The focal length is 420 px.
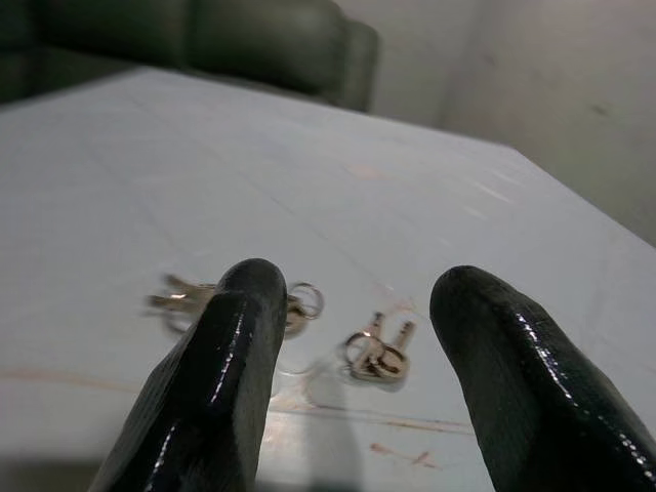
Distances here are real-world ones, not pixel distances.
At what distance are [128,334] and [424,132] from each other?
0.72 meters

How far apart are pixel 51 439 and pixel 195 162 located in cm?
30.3

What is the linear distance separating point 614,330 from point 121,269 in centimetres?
33.9

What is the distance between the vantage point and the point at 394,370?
0.702ft

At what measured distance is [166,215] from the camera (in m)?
0.30

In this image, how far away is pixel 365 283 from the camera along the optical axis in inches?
11.15

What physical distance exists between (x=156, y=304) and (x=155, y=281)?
0.069 feet

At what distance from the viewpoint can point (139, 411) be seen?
61mm

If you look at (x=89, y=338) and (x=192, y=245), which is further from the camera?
(x=192, y=245)

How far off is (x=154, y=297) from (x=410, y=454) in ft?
0.49

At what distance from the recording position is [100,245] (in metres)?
0.25

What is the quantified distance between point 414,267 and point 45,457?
0.25 metres

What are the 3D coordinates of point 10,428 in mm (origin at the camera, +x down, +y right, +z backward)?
(66, -116, -149)

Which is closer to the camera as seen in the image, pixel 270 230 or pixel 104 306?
pixel 104 306

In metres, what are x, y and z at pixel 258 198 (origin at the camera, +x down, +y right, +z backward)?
(-0.041, -0.064, -0.366)

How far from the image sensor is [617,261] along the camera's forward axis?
427 mm

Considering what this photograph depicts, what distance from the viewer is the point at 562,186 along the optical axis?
715 millimetres

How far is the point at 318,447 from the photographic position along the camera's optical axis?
17.1 centimetres

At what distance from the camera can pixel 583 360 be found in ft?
0.21

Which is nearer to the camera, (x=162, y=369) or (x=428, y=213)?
(x=162, y=369)

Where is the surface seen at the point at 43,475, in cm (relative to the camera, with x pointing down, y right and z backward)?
(7.8, -9.7, -13.9)

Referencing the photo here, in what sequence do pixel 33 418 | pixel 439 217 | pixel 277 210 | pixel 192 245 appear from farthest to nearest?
pixel 439 217
pixel 277 210
pixel 192 245
pixel 33 418

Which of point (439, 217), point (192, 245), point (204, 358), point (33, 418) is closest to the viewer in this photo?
point (204, 358)
